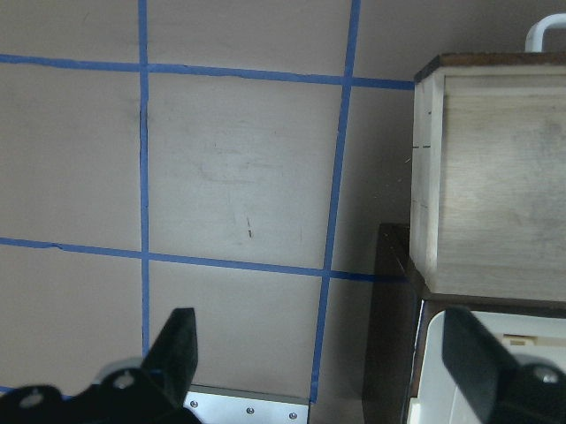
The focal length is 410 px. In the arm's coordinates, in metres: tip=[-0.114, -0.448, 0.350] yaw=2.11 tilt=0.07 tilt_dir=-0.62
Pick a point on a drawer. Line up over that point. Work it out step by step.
Drawer: at (495, 177)
Where the gripper would land: (323, 175)
Gap right in the image ≈ 0.153 m
Gap up in the image ≈ 0.016 m
Image right, in the arm's axes = (cos(yaw), sin(yaw)) = (cos(2.11), sin(2.11)) = (-0.513, 0.858)
Image up, in the arm's axes = (-sin(yaw), cos(yaw)) = (-0.858, -0.513)
Move = gap right * image right + gap up * image up = 0.153 * (-0.513, 0.858) + 0.016 * (-0.858, -0.513) = (-0.092, 0.123) m
Target = tip + move = (-0.114, -0.448) + (-0.092, 0.123) = (-0.206, -0.325) m
Distance to move = sqrt((-0.092)^2 + 0.123^2) = 0.154 m
Lined up already (within 0.02 m)? 0.154 >= 0.02, so no
